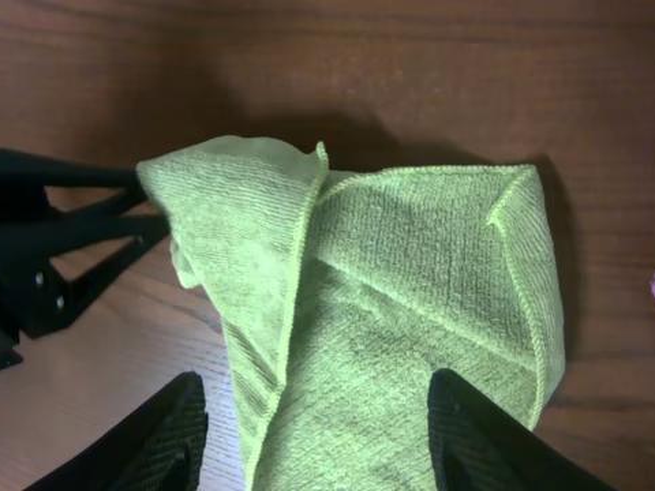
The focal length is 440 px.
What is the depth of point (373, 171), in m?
0.247
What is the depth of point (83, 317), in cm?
33.2
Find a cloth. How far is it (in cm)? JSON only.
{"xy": [377, 277], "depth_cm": 22.2}
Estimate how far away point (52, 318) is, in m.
0.219
